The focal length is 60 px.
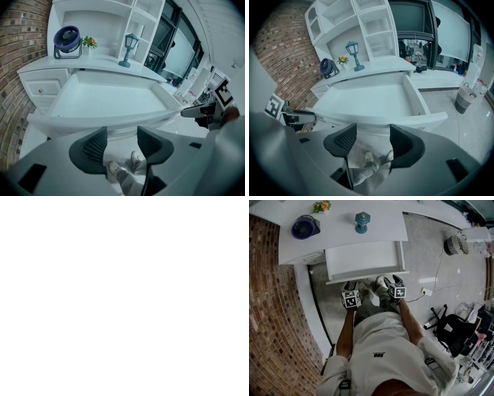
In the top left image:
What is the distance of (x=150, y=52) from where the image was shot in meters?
1.090

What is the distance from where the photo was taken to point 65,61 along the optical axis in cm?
22.1

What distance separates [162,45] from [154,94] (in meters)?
1.594

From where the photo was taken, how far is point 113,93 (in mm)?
288

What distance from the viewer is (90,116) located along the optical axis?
0.538 feet

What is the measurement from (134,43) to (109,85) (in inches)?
10.45

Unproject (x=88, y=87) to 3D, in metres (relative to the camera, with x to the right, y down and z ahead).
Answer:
(-0.176, -0.055, 0.311)

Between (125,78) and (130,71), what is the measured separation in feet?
0.250

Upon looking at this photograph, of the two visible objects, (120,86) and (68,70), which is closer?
(68,70)

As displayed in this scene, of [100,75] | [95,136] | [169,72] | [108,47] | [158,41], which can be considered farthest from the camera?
[169,72]

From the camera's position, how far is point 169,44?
99.4 centimetres

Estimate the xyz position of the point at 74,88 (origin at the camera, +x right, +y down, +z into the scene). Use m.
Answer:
(-0.200, -0.041, 0.228)

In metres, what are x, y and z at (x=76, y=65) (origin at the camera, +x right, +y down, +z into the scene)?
(-0.187, -0.130, 0.210)

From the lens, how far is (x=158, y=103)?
1.081 feet

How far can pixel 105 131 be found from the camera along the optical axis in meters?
0.087

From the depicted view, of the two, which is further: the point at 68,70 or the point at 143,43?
the point at 143,43

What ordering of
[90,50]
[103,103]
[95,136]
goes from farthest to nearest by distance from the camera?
[90,50], [103,103], [95,136]

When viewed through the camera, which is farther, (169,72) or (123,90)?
(169,72)

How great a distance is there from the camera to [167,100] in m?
0.362

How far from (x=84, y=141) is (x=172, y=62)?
2299 millimetres

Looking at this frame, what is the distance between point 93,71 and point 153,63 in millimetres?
1663

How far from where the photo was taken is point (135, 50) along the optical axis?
28.92 inches

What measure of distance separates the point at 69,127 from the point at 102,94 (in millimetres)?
168
